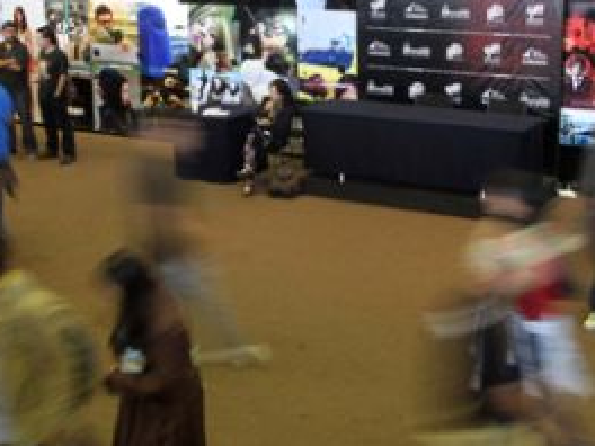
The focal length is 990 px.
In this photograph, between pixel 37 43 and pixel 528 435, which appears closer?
pixel 528 435

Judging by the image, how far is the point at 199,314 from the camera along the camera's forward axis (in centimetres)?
728

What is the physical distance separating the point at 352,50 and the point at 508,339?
25.2ft

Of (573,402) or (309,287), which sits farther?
(309,287)

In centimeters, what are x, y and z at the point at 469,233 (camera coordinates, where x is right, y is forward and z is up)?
(161, 935, -9)

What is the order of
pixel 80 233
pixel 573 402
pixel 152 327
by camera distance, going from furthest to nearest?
pixel 80 233, pixel 573 402, pixel 152 327

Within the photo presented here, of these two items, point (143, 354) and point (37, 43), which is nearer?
point (143, 354)

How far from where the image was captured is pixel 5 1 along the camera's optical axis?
45.9 feet

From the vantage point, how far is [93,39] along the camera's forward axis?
13.5m

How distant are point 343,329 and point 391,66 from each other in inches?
187

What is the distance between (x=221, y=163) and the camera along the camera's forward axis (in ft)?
36.6

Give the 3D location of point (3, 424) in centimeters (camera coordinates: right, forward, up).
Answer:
(-129, 442, -88)

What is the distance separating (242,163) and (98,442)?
5.80m

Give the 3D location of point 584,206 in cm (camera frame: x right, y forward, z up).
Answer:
(202, 706, 13)

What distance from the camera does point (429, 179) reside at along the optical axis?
398 inches

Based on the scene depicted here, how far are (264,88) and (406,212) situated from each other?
3.01 meters

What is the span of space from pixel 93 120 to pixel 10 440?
10104 mm

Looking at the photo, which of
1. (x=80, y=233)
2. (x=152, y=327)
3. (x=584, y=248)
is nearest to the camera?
(x=152, y=327)

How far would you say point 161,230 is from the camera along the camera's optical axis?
5.80 m

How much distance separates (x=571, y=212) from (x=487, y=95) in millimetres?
1850

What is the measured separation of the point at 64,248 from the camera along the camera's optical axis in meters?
9.11

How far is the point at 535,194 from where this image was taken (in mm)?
4910

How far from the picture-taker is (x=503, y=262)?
4449 millimetres
